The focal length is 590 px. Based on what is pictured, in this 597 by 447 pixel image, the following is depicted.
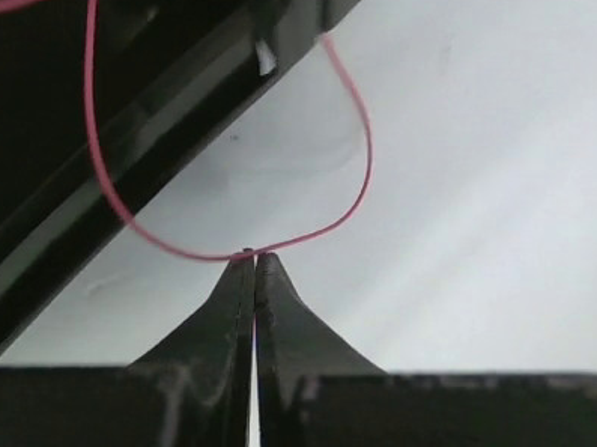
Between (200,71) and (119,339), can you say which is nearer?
(200,71)

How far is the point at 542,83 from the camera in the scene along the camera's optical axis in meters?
0.214

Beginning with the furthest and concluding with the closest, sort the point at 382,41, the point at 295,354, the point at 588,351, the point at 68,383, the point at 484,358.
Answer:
the point at 588,351, the point at 484,358, the point at 382,41, the point at 295,354, the point at 68,383

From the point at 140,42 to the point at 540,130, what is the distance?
0.484 feet

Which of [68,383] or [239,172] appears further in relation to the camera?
[239,172]

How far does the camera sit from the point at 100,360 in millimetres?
160

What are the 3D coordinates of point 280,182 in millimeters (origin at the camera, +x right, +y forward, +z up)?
(-6, 175, 12)

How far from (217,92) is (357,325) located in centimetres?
10.2

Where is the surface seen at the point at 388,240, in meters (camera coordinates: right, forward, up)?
(0.029, 0.196, -0.005)

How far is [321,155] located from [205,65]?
0.234ft

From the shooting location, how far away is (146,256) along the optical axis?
16.1 cm

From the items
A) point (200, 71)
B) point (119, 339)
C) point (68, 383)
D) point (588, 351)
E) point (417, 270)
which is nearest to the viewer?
point (68, 383)

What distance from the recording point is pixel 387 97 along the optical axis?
0.611 feet

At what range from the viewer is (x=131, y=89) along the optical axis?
0.372ft

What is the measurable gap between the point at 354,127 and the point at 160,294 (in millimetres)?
77

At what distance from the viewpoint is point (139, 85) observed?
0.368ft

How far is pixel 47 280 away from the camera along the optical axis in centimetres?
11.4

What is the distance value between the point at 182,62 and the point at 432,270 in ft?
0.415

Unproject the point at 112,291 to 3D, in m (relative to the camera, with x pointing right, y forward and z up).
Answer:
(-0.051, 0.158, -0.018)

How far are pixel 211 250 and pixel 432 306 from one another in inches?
3.34

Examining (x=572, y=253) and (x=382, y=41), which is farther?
(x=572, y=253)

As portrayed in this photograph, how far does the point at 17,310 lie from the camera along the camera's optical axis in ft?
0.369

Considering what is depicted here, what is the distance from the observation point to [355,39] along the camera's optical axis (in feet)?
0.584
